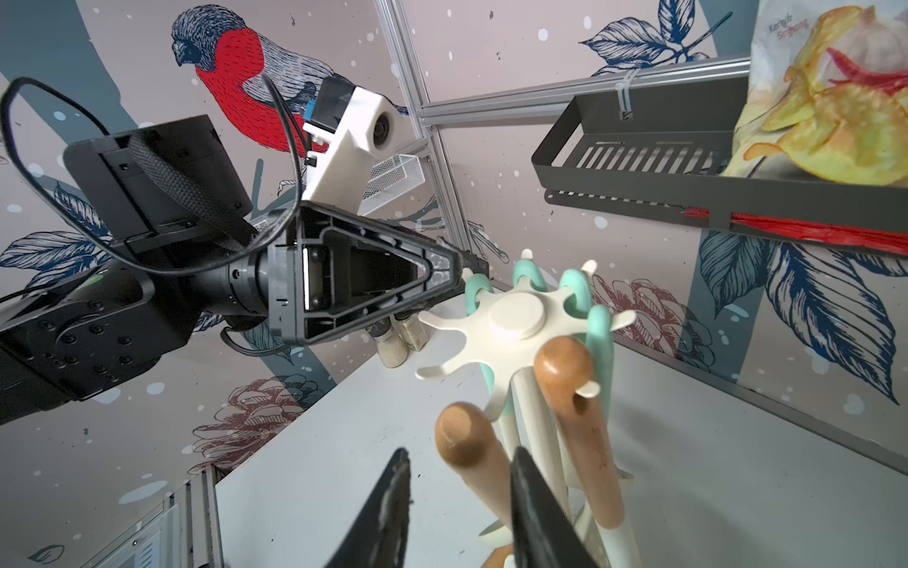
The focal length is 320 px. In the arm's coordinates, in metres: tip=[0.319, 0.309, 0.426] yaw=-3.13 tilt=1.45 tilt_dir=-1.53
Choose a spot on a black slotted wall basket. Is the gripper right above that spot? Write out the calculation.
Black slotted wall basket: pixel (639, 192)
Spot straight below the gripper: (465, 482)
Gap right in the image ≈ 0.170 m
Gap up in the image ≈ 0.255 m
Image right, in the arm's axes = (cos(yaw), sin(yaw)) = (cos(-3.13), sin(-3.13)) = (-1.000, -0.012)
Image up, in the arm's axes = (-sin(yaw), cos(yaw)) = (0.012, -1.000)
Move = gap right × image right + gap up × image up = 0.170 × (-1.000, -0.012) + 0.255 × (0.012, -1.000) = (-0.167, -0.257) m
Target = tip + move = (0.319, 0.309) + (-0.167, -0.257) = (0.152, 0.052) m
Distance to move = √((-0.167)² + (-0.257)²) = 0.306 m
Lined up (within 0.02 m)? 0.306 ≥ 0.02, so no
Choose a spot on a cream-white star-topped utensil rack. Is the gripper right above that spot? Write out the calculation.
Cream-white star-topped utensil rack: pixel (517, 314)
Spot straight below the gripper: (465, 482)
Gap right in the image ≈ 0.027 m
Gap up in the image ≈ 0.068 m
Image right, in the arm's axes = (cos(yaw), sin(yaw)) = (cos(-3.13), sin(-3.13)) = (-1.000, -0.012)
Image up, in the arm's axes = (-sin(yaw), cos(yaw)) = (0.012, -1.000)
Move = gap right × image right + gap up × image up = 0.027 × (-1.000, -0.012) + 0.068 × (0.012, -1.000) = (-0.026, -0.068) m
Target = tip + move = (0.319, 0.309) + (-0.026, -0.068) = (0.293, 0.241) m
Distance to move = √((-0.026)² + (-0.068)²) = 0.073 m
Lined up (within 0.02 m)? 0.073 ≥ 0.02, so no
